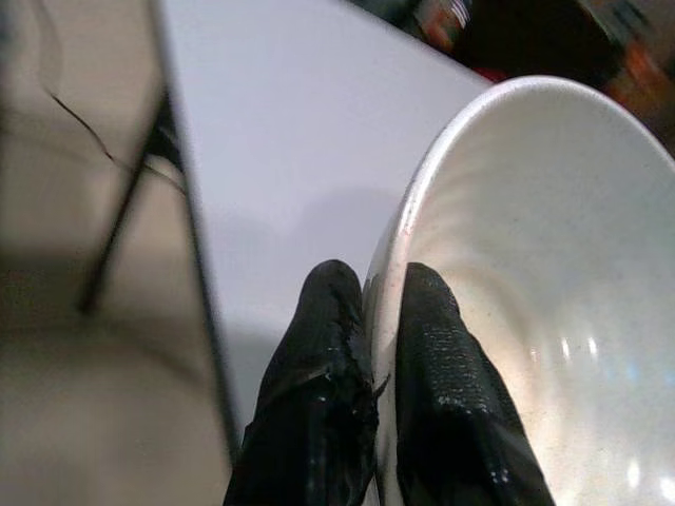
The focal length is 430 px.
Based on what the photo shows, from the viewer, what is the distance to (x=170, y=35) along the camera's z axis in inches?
11.03

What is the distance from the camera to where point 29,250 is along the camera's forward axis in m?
0.82

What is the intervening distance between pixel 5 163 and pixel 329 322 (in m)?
1.06

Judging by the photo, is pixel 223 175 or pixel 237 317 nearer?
pixel 237 317

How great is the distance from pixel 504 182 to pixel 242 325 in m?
0.12

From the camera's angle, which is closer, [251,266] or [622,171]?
[622,171]

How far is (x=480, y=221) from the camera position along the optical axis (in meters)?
0.14

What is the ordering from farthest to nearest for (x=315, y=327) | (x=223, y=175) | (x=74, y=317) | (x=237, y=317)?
(x=74, y=317)
(x=223, y=175)
(x=237, y=317)
(x=315, y=327)

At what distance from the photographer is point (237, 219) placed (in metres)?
0.22

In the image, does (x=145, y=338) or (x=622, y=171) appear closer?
(x=622, y=171)

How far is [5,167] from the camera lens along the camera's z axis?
0.86 m

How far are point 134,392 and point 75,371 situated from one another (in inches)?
4.40

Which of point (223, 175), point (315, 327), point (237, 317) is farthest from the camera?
point (223, 175)

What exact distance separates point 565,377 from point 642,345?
0.095 feet

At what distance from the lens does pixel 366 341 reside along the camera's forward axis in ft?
0.23

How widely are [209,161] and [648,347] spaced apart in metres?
0.21

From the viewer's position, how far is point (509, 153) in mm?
124

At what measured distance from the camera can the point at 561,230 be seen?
0.494 ft

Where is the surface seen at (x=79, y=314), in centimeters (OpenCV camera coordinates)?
(-49.8, 12.4, 81.8)

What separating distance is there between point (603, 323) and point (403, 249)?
124 millimetres

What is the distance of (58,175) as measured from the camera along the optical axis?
91.1 cm

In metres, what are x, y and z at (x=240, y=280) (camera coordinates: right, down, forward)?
(-0.045, 0.014, 0.196)

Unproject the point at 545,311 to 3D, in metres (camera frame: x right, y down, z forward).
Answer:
(0.077, 0.023, 0.160)
